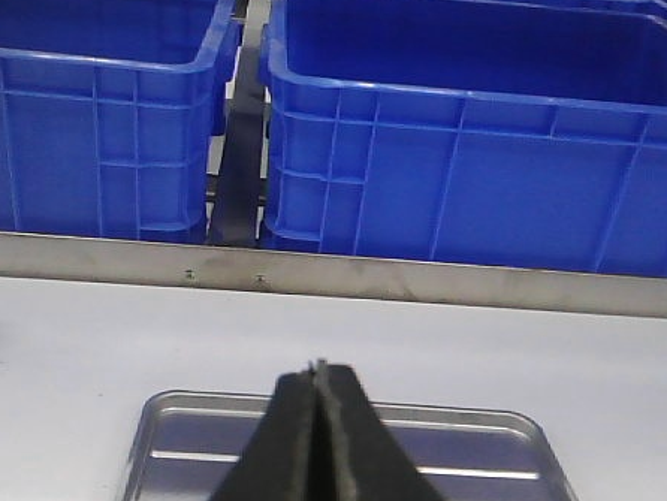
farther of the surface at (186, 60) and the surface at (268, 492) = the surface at (186, 60)
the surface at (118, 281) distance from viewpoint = 59.5 cm
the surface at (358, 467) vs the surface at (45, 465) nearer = the surface at (358, 467)
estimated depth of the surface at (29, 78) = 51.3 cm
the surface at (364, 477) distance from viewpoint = 8.2 cm
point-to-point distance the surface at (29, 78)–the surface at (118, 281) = 17.3 cm
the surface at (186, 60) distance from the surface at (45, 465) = 53.3 cm
